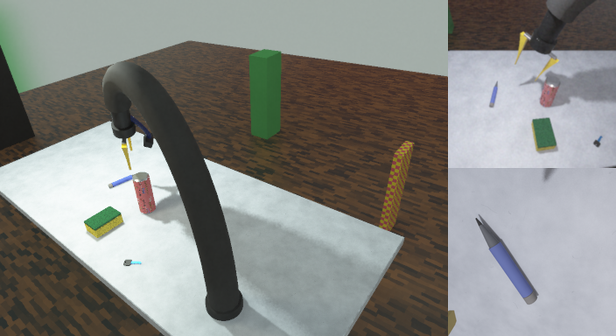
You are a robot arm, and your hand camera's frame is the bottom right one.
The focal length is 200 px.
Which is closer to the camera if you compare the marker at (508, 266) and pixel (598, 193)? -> pixel (598, 193)
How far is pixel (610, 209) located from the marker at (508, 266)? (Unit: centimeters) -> 13.7
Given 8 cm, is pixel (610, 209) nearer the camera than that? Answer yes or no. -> no
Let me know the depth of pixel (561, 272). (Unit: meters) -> 0.244
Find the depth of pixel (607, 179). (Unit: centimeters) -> 18.1
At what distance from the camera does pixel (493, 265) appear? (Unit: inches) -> 11.0
